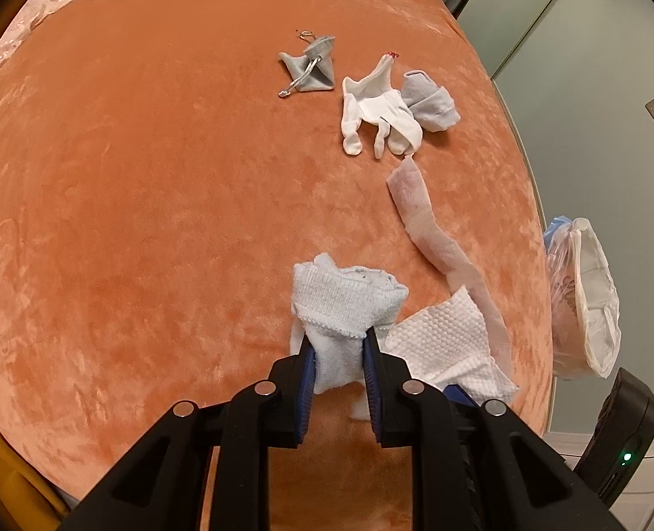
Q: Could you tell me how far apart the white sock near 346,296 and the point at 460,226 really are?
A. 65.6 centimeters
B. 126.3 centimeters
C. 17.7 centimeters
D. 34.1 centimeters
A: C.
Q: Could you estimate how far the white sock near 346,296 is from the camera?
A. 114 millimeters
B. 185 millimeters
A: A.
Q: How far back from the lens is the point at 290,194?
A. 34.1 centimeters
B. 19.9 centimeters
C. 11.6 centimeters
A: B.
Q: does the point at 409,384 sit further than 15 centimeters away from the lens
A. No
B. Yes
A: A.
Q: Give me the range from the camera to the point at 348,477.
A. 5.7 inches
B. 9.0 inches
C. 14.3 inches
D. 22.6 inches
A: A.
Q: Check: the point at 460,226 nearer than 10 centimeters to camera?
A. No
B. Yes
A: A.
